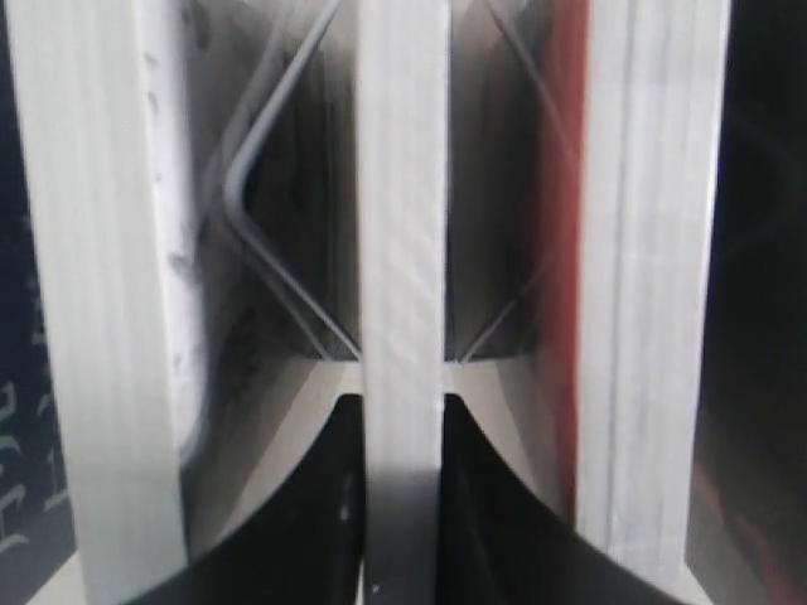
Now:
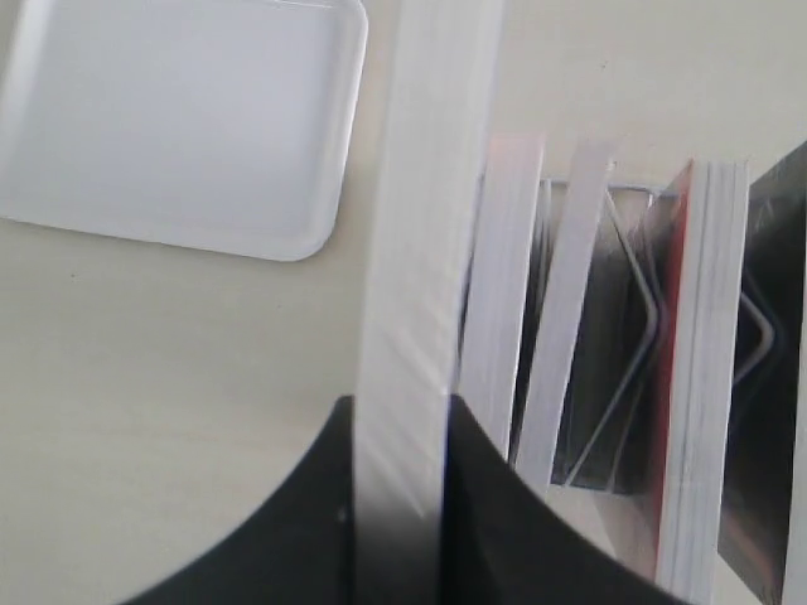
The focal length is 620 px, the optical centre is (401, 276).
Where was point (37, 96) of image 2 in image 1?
out of view
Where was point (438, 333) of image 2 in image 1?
moved
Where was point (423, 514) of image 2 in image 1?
moved
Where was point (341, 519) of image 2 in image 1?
on the gripper
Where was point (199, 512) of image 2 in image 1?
out of view
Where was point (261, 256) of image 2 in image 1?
out of view
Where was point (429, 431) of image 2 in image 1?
moved
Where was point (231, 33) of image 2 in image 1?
out of view
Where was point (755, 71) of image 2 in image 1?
out of view
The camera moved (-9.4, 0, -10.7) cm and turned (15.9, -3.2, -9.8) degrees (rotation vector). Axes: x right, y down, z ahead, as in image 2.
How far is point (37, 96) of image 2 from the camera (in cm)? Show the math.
Match in image 1: out of view, so can't triangulate
Estimated depth ≈ 46.0 cm
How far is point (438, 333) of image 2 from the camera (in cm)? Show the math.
Match in image 1: it moved, so can't triangulate
Estimated depth ≈ 7.4 cm
